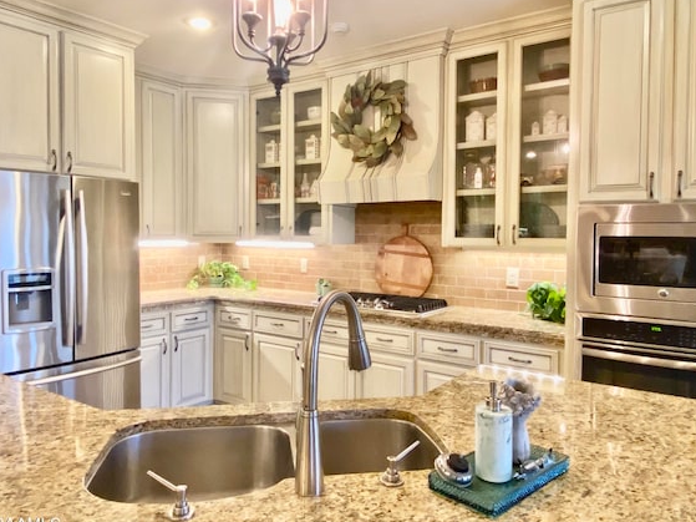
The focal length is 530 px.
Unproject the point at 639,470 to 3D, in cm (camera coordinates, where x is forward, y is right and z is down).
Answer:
(109, 59, 42)

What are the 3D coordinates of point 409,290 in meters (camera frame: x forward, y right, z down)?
(3.67, 0.42, 0.21)

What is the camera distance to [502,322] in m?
2.90

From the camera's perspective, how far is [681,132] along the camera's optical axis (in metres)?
2.23

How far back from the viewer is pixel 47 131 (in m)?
2.71

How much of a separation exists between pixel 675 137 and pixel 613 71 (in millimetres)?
397

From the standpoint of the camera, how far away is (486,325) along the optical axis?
110 inches

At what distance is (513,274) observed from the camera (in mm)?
3284

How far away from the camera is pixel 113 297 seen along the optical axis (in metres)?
2.92

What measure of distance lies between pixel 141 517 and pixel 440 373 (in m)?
2.23

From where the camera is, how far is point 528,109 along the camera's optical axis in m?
2.96

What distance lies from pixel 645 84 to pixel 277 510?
7.54ft

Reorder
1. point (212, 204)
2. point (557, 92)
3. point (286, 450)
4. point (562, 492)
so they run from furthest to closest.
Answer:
point (212, 204) → point (557, 92) → point (286, 450) → point (562, 492)

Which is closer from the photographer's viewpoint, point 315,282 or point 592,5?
point 592,5

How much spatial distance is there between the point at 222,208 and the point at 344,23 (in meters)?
1.80

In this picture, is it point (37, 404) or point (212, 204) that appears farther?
point (212, 204)

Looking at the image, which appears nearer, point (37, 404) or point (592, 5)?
point (37, 404)

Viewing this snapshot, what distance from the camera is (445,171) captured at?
10.5 ft

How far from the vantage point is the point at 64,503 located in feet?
3.03

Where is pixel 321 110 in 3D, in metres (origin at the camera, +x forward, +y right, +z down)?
(3.73, -0.19, -1.07)

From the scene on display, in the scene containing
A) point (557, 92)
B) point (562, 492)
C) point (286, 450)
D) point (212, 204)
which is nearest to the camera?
point (562, 492)

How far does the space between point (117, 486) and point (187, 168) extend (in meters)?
3.10

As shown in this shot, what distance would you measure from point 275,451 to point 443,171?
7.34 ft
